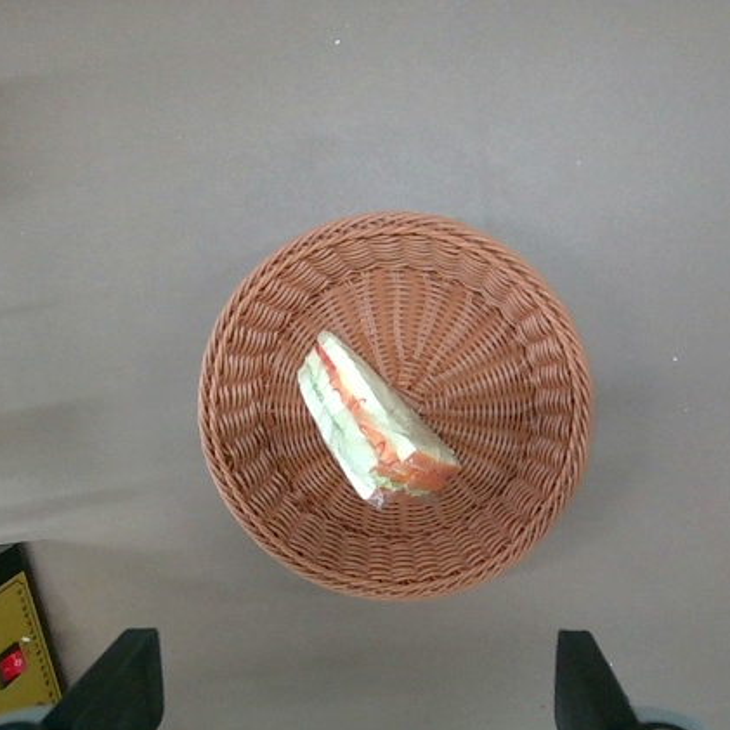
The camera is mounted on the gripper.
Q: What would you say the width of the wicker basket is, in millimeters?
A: 292
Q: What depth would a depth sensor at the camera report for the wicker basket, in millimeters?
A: 523
